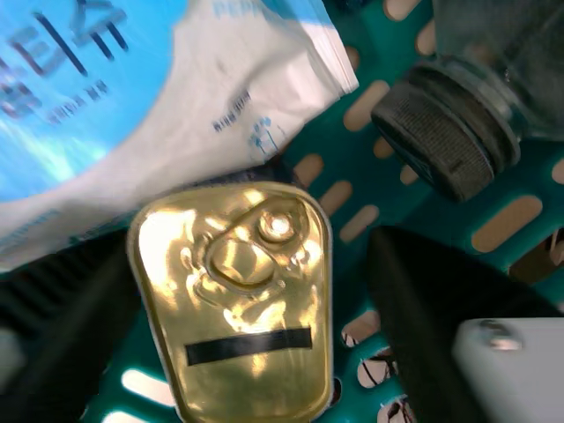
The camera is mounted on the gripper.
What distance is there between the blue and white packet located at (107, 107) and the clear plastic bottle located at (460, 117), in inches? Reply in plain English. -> A straight line from the blue and white packet located at (107, 107) to the clear plastic bottle located at (460, 117) would be 3.4 inches long.
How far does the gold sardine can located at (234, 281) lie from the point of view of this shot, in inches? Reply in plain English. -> Looking through the camera, the gold sardine can located at (234, 281) is about 4.1 inches away.
